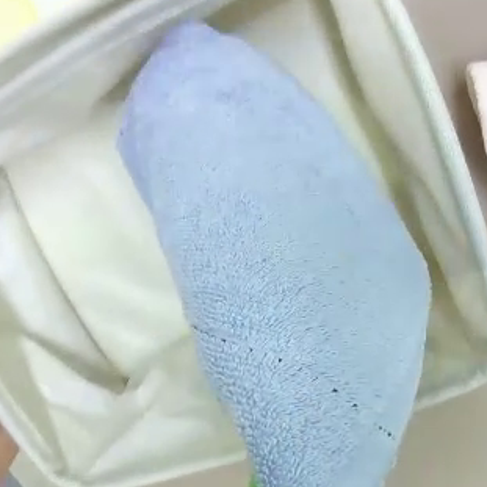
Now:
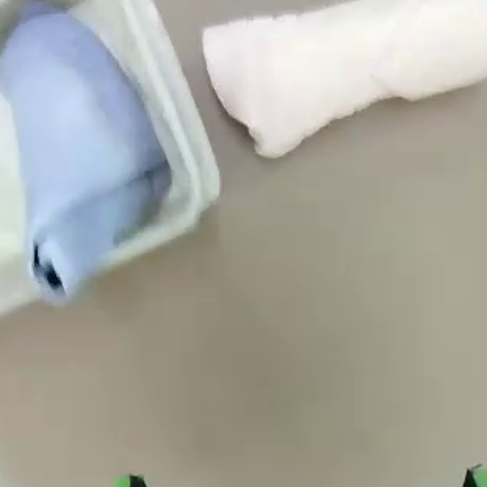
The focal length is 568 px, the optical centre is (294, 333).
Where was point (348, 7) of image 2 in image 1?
out of view
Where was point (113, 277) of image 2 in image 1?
hidden
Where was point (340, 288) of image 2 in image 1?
out of view
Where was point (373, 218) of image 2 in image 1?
out of view
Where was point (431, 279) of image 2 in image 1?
out of view
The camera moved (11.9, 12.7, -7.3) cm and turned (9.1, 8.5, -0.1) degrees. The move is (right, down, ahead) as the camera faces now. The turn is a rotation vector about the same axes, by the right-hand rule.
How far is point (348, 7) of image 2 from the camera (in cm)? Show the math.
Match in image 1: out of view, so can't triangulate
Depth by eye ≈ 38.1 cm
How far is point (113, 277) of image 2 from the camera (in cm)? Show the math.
Match in image 1: hidden, so can't triangulate
Depth by eye ≈ 48.1 cm
